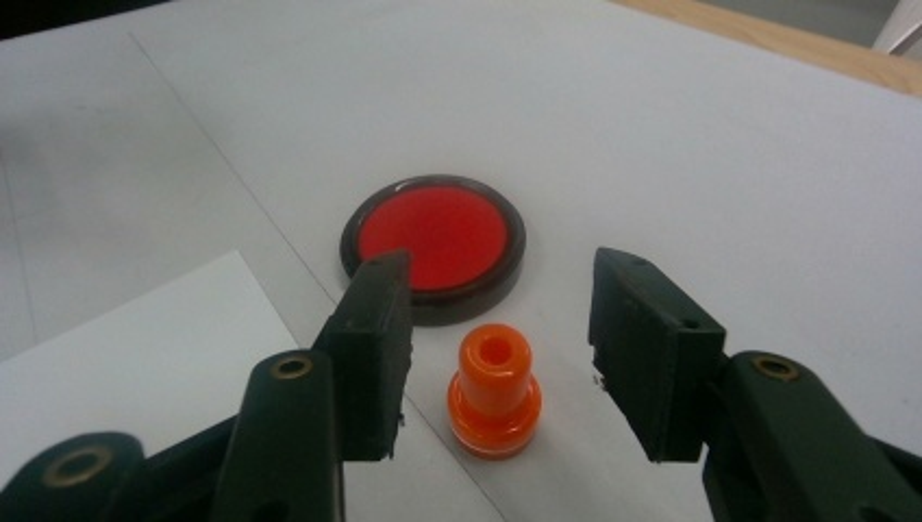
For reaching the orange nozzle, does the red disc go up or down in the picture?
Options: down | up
down
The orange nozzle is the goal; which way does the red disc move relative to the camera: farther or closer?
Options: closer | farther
closer
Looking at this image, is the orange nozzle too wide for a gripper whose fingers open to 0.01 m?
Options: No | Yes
Yes
